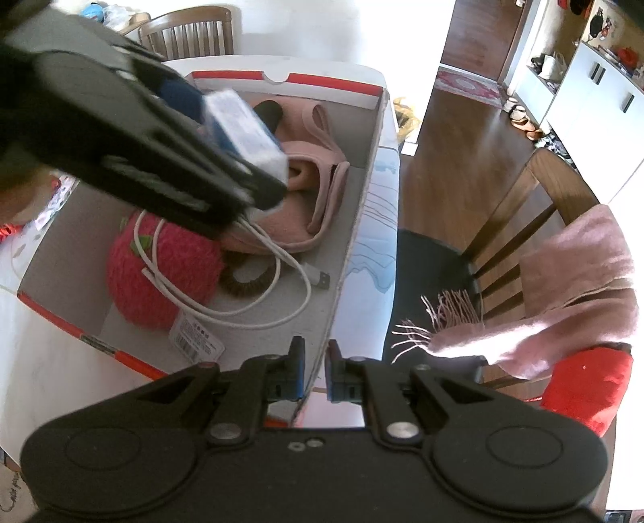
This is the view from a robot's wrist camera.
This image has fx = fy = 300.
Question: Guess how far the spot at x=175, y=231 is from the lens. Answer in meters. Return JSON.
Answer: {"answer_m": 0.201}

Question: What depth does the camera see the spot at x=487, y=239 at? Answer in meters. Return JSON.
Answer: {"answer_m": 0.595}

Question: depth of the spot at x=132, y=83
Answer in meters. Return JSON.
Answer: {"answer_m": 0.076}

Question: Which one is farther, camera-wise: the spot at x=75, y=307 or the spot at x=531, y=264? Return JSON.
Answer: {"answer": "spot at x=531, y=264"}

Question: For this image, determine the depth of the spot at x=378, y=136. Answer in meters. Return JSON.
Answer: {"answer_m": 0.194}

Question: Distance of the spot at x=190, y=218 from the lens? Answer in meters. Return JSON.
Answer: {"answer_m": 0.093}

